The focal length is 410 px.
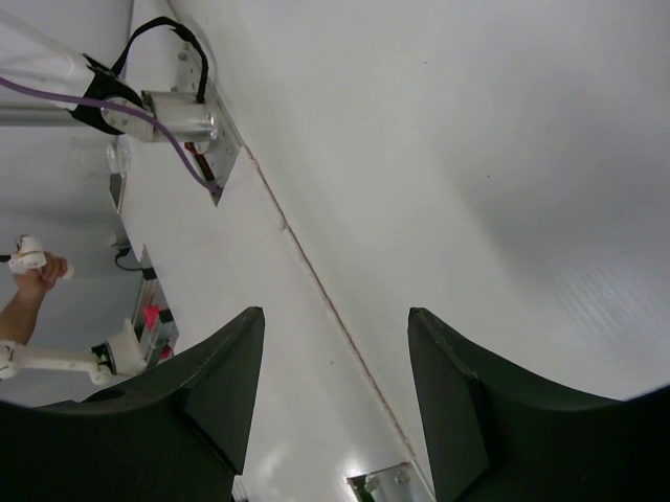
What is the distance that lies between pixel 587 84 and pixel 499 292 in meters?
0.141

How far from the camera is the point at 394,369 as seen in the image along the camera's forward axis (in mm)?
395

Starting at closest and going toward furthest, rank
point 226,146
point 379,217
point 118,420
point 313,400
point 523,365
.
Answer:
point 118,420
point 523,365
point 379,217
point 313,400
point 226,146

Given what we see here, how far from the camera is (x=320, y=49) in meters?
0.384

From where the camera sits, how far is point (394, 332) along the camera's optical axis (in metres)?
0.385

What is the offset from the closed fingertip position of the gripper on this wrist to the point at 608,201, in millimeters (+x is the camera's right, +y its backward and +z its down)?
(154, -83, -53)

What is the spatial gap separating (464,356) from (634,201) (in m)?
0.189

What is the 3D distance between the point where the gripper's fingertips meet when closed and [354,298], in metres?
0.271

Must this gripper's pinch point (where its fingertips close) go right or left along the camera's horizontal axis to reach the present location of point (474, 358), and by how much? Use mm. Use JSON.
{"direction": "right", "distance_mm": 33}

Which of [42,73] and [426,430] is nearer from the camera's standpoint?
[426,430]

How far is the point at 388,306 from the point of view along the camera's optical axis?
1.258ft

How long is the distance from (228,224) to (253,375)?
1.607ft

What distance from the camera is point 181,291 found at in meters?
0.810

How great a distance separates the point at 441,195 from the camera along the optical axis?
316 millimetres

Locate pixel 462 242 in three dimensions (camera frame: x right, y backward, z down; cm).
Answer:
(9.0, -31.0, -1.1)

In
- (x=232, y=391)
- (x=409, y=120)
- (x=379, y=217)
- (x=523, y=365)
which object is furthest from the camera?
(x=379, y=217)

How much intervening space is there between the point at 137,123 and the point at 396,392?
16.92 inches

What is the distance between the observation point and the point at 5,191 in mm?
999

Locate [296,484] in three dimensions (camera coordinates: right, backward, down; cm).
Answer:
(-6.6, -59.1, 33.1)

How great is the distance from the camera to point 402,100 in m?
0.326

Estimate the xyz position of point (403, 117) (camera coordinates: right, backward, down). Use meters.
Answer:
(0.049, -0.328, -0.111)

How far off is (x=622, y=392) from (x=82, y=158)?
1.017m

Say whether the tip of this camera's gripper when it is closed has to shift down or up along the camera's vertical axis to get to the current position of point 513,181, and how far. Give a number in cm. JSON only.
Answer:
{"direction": "up", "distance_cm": 7.1}

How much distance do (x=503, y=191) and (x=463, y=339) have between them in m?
0.196

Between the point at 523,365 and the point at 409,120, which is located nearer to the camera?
the point at 523,365

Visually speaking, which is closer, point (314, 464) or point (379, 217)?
point (379, 217)

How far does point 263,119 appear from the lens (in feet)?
1.578
